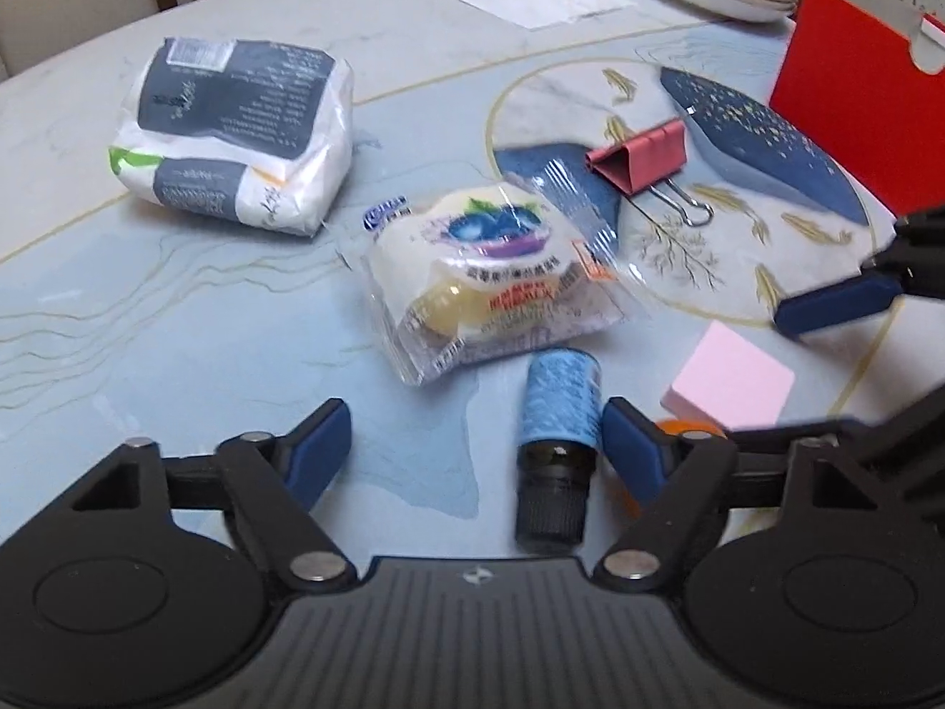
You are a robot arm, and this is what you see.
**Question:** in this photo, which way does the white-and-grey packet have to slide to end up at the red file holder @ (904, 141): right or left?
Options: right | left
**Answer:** right

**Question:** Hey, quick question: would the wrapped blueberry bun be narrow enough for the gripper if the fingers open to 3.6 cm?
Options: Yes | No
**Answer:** No

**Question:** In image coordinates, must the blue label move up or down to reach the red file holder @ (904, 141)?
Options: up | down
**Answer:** up

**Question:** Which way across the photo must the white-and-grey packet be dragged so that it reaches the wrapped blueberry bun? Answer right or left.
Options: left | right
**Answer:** right

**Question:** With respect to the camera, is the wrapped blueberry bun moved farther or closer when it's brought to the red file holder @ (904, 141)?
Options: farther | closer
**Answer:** farther

